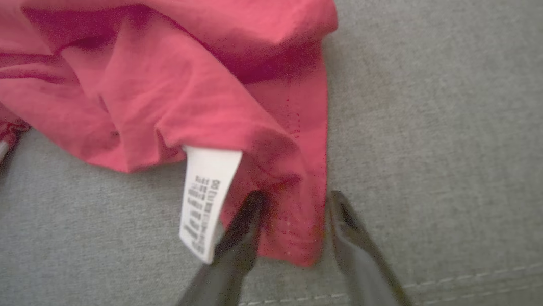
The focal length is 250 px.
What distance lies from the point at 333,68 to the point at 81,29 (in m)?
0.146

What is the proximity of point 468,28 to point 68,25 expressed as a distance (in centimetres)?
20.9

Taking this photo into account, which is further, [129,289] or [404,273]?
[129,289]

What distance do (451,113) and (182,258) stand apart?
0.129 meters

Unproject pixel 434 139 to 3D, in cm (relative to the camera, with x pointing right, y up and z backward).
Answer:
(6.6, 0.6, -9.8)

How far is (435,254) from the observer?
0.083 m

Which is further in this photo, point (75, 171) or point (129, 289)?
point (75, 171)

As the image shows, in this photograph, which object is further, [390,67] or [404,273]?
[390,67]

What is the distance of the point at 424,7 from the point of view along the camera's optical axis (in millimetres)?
118

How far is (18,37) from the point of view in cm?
16.4

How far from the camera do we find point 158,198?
4.70 inches

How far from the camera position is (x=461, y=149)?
93mm

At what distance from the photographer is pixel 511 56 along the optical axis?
0.326 feet

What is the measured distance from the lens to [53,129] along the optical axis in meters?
0.144

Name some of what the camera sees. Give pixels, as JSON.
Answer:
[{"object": "white care label", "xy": [207, 203]}, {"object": "garment", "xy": [169, 75]}]

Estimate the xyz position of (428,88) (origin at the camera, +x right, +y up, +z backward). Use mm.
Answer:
(68, 28, -105)

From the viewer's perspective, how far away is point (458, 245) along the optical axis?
3.21 inches
